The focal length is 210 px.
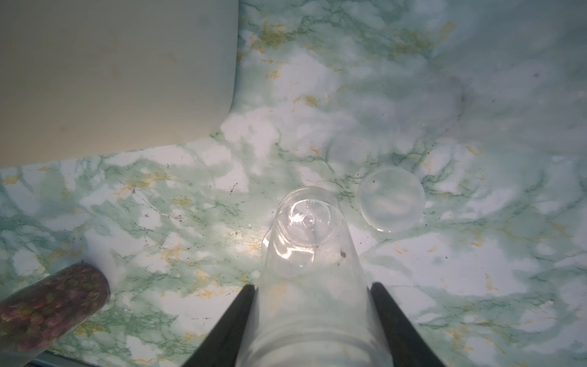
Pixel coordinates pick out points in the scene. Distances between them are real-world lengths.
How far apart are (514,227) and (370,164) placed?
0.135m

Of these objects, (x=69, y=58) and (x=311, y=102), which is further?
(x=311, y=102)

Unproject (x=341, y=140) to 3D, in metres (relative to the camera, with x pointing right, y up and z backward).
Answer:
(0.033, 0.033, -0.183)

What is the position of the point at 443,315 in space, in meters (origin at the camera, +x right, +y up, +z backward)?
(0.136, -0.126, -0.202)

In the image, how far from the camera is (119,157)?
0.703 ft

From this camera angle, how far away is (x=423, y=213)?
0.186 metres

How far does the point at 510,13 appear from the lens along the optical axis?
15.2 centimetres

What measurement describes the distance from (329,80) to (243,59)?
0.077 m

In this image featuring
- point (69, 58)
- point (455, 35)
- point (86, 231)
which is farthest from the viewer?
point (86, 231)

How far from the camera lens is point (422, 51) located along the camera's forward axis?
0.163 m

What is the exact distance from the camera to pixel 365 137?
180 mm

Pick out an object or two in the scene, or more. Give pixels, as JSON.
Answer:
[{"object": "moldy dried flower tea", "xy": [53, 305]}, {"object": "clear jar", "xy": [309, 254]}, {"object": "clear round lid", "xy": [391, 199]}]

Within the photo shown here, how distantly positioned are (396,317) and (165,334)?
1.002 ft

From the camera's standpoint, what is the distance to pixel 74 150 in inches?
3.63

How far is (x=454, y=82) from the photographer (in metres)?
0.164

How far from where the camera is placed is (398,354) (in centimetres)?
6.3

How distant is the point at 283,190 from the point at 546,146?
221mm

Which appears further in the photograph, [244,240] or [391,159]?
[244,240]
